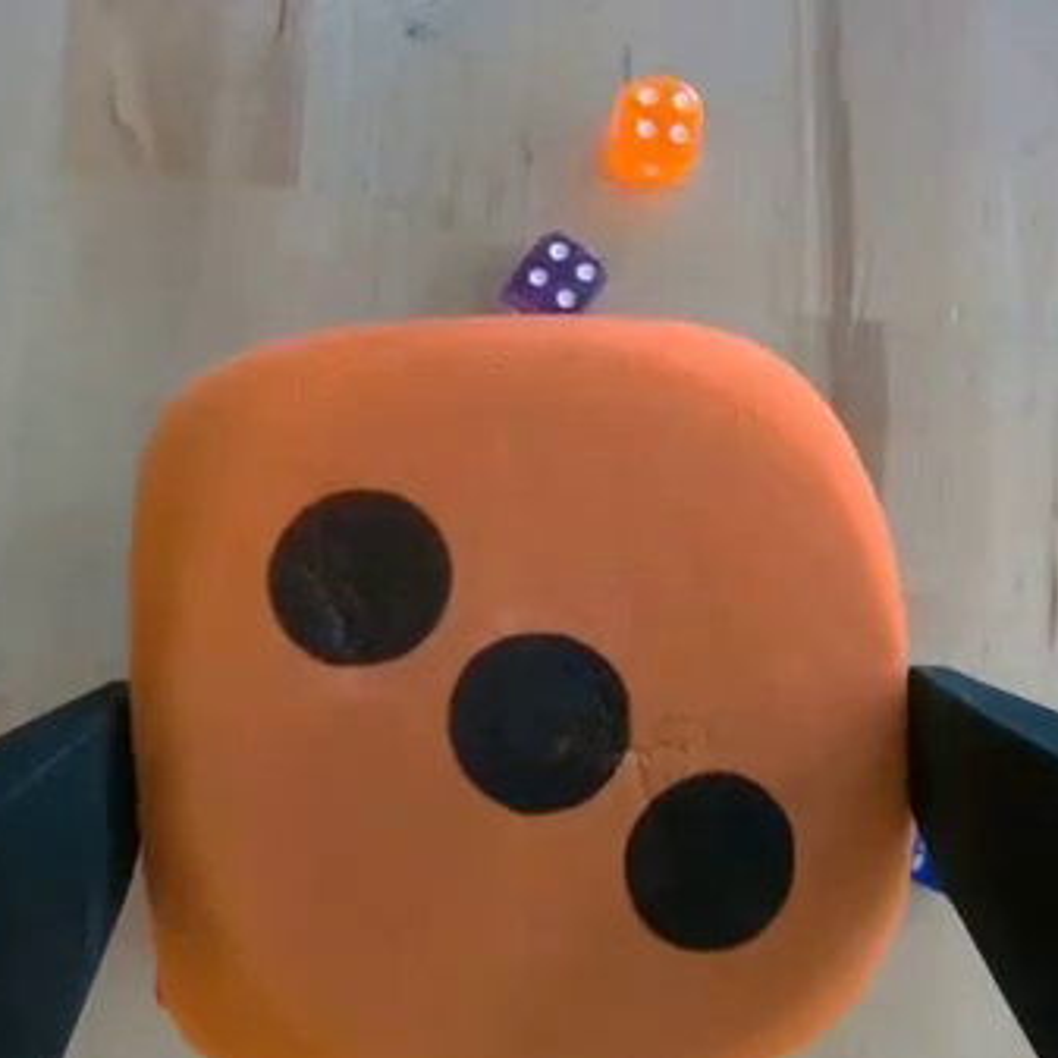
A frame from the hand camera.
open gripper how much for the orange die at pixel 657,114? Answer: 0.6 inches
